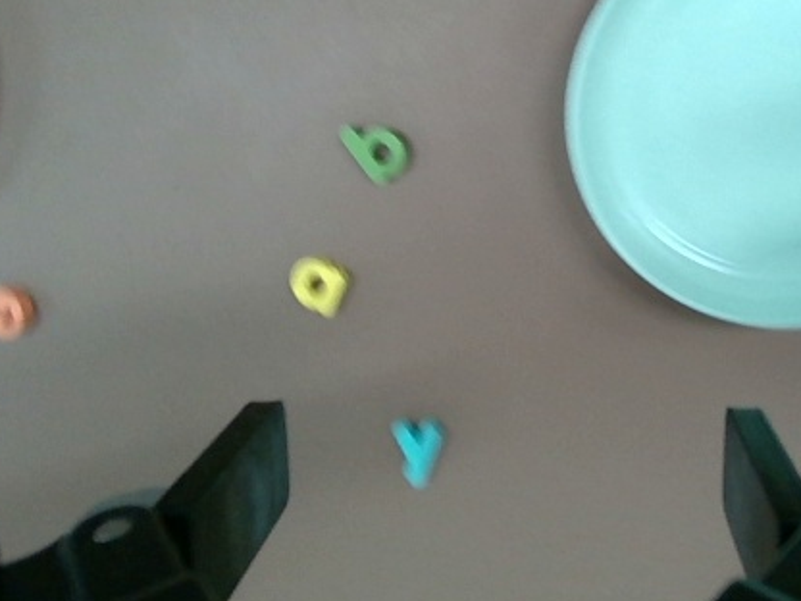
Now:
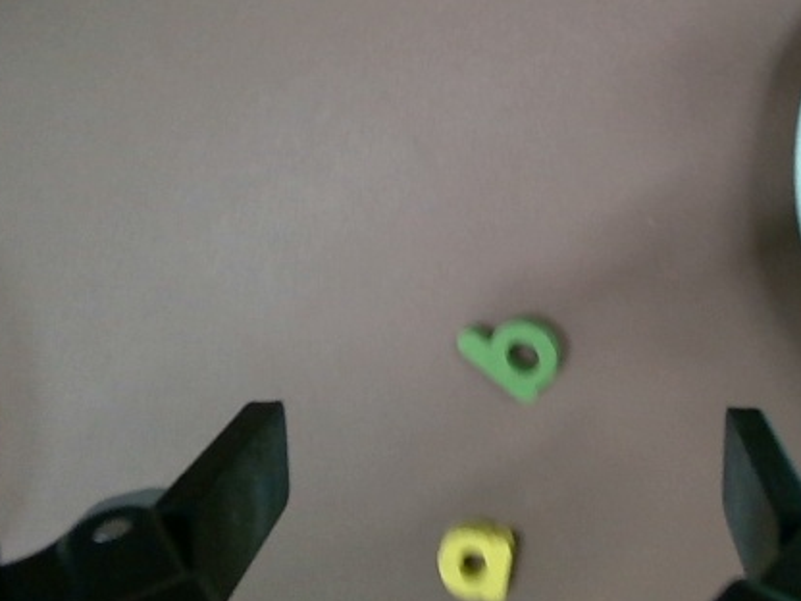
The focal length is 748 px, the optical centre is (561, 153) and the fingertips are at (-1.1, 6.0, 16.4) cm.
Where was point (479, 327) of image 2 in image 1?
[356, 127]
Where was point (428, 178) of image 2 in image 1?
[347, 19]
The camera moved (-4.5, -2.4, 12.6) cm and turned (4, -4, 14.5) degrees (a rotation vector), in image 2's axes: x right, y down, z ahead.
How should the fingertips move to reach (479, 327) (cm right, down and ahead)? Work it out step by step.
In image 1: (356, 127)
Lens distortion: small
Without the rotation = (356, 127) rotated by (-4, 4, -14.5) degrees = (417, 224)
Parallax in y = 224 - 327 = -103 px
Pixels from centre = 224 - 153 = 71 px
Depth = (focal length × move down - pixels from centre × move ahead) / parallax = (748 × (-2.4) - 71 × 12.6) / (-103) = (-1795.2 - 894.6) / (-103) = -2689.8 / (-103) = 26.1 cm
Right of the camera = (x - centre x) × depth / focal length = (479 - 561) × 26.1 / 748 = -2.9 cm
Down from the camera = (y - centre y) × depth / focal length = (327 - 153) × 26.1 / 748 = 6.1 cm
From the fingertips = (right, down, depth) - fingertips = (-2.9, 6.1, 26.1) - (-1.1, 6.0, 16.4) = (-1.8, 0.1, 9.7) cm
Between the fingers? no
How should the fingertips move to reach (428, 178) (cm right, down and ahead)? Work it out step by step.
In image 1: (347, 19)
Lens distortion: small
Without the rotation = (347, 19) rotated by (-4, 4, -14.5) degrees = (384, 123)
Parallax in y = 123 - 178 = -55 px
Pixels from centre = 123 - 153 = -30 px
Depth = (focal length × move down - pixels from centre × move ahead) / parallax = (748 × (-2.4) - (-30) × 12.6) / (-55) = (-1795.2 - (-378)) / (-55) = -1417.2 / (-55) = 25.8 cm
Right of the camera = (x - centre x) × depth / focal length = (428 - 561) × 25.8 / 748 = -4.6 cm
Down from the camera = (y - centre y) × depth / focal length = (178 - 153) × 25.8 / 748 = 0.9 cm
From the fingertips = (right, down, depth) - fingertips = (-4.6, 0.9, 25.8) - (-1.1, 6.0, 16.4) = (-3.5, -5.1, 9.4) cm
Between the fingers? no
